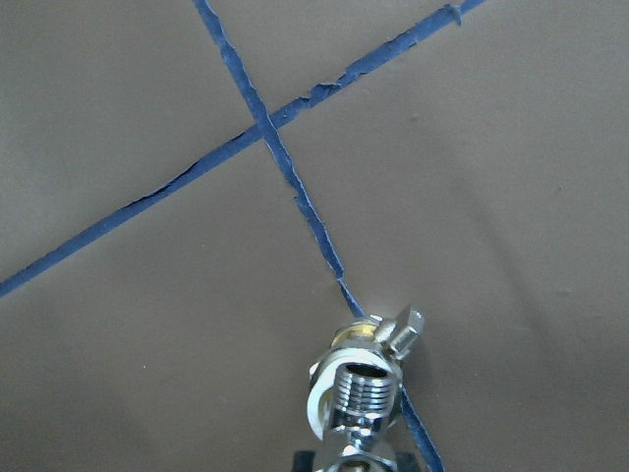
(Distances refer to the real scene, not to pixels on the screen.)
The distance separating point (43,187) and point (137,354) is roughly 140 millimeters.
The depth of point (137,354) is 319 millimeters.
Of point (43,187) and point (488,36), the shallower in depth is point (488,36).
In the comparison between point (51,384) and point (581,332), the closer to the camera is point (581,332).
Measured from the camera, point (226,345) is 301 millimeters away.
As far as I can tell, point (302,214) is 283 millimeters from the camera.
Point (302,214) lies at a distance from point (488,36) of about 146 millimeters.
